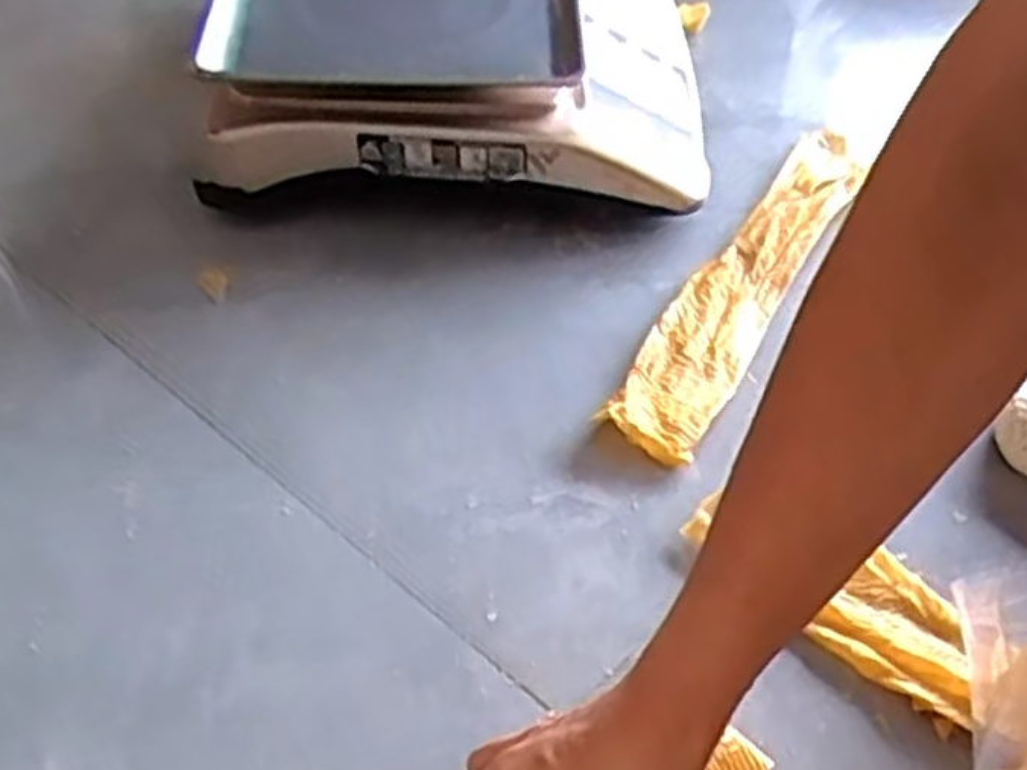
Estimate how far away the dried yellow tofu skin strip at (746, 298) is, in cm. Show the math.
Edge pixels: (831, 132), (640, 449)
Actual size ≈ 25.1 cm
Apparent size = √((831 − 640)² + (449 − 132)²) = 370 px
Focal length ≈ 1060 px
Distance from the camera = focal length × actual size ÷ apparent size = 1060 × 25.1 ÷ 370 = 71.9 cm
